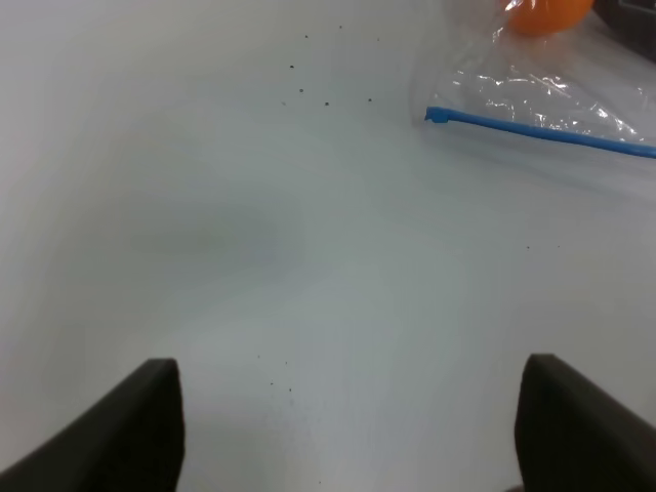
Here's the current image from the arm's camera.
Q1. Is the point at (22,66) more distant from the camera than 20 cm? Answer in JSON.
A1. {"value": true}

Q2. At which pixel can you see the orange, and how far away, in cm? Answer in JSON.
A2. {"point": [548, 15], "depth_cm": 52}

